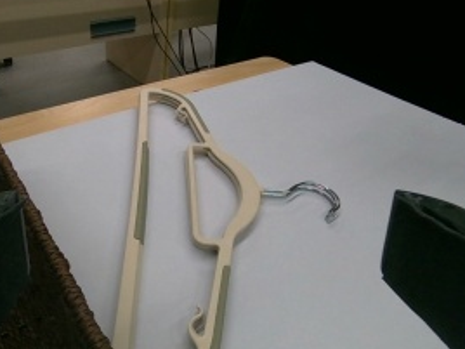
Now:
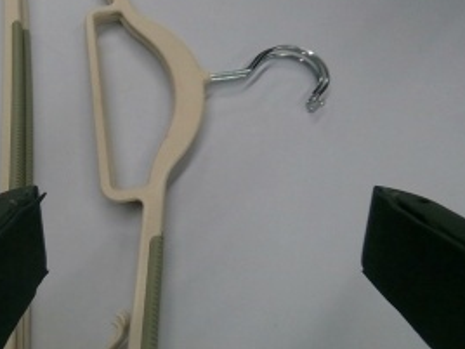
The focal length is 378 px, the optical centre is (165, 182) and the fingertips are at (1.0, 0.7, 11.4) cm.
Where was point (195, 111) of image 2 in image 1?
[254, 206]
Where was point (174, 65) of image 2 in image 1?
[241, 180]
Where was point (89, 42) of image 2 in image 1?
[189, 160]
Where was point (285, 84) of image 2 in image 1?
[310, 205]
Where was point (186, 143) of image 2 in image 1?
[247, 221]
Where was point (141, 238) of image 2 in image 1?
[217, 267]
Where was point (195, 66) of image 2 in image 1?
[254, 183]
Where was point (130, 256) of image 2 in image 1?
[208, 277]
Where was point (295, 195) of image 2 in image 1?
[317, 265]
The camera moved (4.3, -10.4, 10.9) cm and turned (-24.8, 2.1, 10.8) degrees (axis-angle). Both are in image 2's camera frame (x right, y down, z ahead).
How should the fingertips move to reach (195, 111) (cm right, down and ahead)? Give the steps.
In image 1: (254, 206)
Lens distortion: small
Without the rotation = (254, 206) rotated by (24.8, -2.1, -10.8) degrees = (233, 19)
Disparity in y = 19 - 111 = -92 px
Pixels from centre = 19 - 182 = -163 px
Depth = (focal length * move down - pixels from centre * move ahead) / disparity = (378 * (-10.4) - (-163) * 10.9) / (-92) = (-3931.2 - (-1776.7)) / (-92) = -2154.5 / (-92) = 23.4 cm
Right of the camera = (x - centre x) * depth / focal length = (195 - 165) * 23.4 / 378 = 1.9 cm
Down from the camera = (y - centre y) * depth / focal length = (111 - 182) * 23.4 / 378 = -4.4 cm
From the fingertips = (right, down, depth) - fingertips = (1.9, -4.4, 23.4) - (1.0, 0.7, 11.4) = (0.9, -5.1, 12.0) cm
If I closed now, would that point be between the fingertips? no
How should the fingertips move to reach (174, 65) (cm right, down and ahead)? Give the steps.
In image 1: (241, 180)
Lens distortion: small
Without the rotation = (241, 180) rotated by (24.8, -2.1, -10.8) degrees = (216, -9)
Disparity in y = -9 - 65 = -74 px
Pixels from centre = -9 - 182 = -191 px
Depth = (focal length * move down - pixels from centre * move ahead) / disparity = (378 * (-10.4) - (-191) * 10.9) / (-74) = (-3931.2 - (-2081.9)) / (-74) = -1849.3 / (-74) = 25.0 cm
Right of the camera = (x - centre x) * depth / focal length = (174 - 165) * 25.0 / 378 = 0.6 cm
Down from the camera = (y - centre y) * depth / focal length = (65 - 182) * 25.0 / 378 = -7.7 cm
From the fingertips = (right, down, depth) - fingertips = (0.6, -7.7, 25.0) - (1.0, 0.7, 11.4) = (-0.4, -8.4, 13.6) cm
If I closed now, would that point be between the fingertips? no
